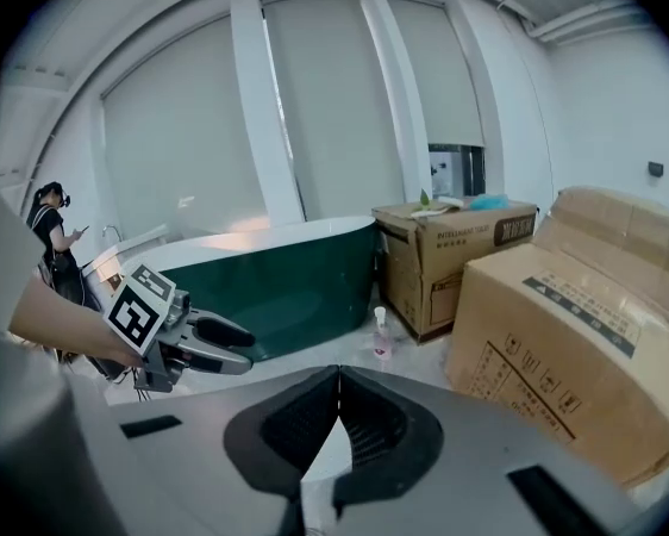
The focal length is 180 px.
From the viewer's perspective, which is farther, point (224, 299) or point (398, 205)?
point (398, 205)

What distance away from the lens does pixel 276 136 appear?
940mm

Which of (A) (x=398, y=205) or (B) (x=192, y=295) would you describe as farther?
(A) (x=398, y=205)

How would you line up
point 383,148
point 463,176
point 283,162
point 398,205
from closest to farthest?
point 398,205
point 283,162
point 383,148
point 463,176

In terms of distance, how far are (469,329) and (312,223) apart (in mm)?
955

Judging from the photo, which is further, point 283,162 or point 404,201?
point 404,201

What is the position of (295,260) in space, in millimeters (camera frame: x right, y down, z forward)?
(-131, -26, 602)

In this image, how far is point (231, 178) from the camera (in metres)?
1.11

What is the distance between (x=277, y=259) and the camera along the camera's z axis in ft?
1.91

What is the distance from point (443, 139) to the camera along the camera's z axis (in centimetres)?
110.6

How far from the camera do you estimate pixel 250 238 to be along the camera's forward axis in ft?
3.58

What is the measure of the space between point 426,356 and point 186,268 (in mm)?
952

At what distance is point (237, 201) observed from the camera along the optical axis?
1175 mm

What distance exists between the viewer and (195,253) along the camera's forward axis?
3.180ft

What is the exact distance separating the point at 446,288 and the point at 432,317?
0.13 meters

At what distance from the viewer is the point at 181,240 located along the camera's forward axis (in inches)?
47.60

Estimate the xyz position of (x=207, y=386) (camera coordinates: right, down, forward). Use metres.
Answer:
(-0.607, 0.545, 0.653)

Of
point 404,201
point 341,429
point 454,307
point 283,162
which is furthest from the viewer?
point 404,201

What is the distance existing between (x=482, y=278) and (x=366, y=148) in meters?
1.19

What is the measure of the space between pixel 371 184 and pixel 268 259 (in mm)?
1002

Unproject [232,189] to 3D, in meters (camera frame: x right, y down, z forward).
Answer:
(-0.716, -0.553, 1.139)

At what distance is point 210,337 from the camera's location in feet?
0.80

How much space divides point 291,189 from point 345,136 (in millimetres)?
540
